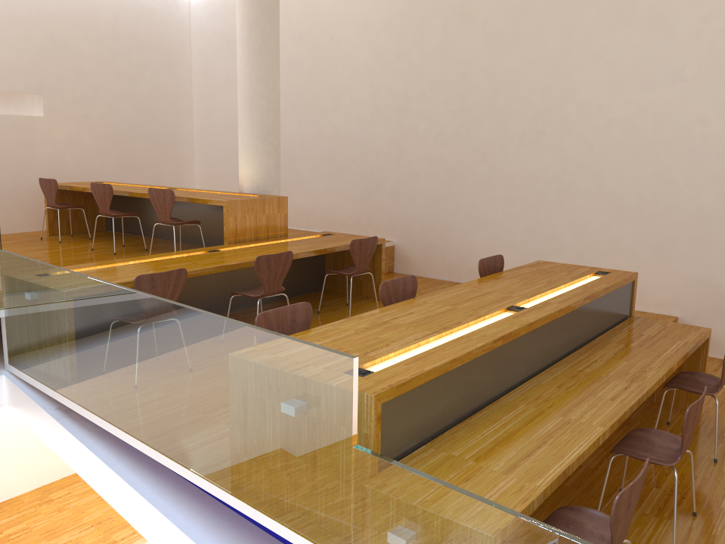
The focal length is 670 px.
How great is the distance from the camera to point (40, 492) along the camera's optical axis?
854 centimetres

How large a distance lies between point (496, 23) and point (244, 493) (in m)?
5.54

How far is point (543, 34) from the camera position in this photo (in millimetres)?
6472

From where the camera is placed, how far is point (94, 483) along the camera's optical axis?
12.1ft

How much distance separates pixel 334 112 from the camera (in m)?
8.19

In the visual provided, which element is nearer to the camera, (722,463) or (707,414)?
(722,463)

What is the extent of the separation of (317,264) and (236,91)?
11.9ft

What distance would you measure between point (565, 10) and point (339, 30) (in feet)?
9.15

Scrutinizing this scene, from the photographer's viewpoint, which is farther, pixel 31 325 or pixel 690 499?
pixel 31 325

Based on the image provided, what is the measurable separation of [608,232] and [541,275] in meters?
2.01

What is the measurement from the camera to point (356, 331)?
3.21m

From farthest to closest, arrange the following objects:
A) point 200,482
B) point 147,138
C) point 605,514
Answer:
point 147,138, point 200,482, point 605,514

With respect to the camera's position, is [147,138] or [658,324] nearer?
[658,324]

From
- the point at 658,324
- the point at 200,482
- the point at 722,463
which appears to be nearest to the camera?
the point at 200,482

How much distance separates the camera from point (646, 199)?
6093 millimetres

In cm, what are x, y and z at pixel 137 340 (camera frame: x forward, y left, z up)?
(325, 109, -33)

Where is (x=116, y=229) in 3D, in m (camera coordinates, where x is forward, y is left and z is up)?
(8.24, 3.03, 0.52)

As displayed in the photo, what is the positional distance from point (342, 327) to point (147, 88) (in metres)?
7.12

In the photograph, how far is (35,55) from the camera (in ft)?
26.1

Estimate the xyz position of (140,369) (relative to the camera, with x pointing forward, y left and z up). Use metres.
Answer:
(3.27, 1.08, -0.48)

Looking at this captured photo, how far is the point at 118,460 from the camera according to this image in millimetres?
3605

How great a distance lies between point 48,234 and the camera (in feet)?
25.7

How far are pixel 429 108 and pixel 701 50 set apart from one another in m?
2.73
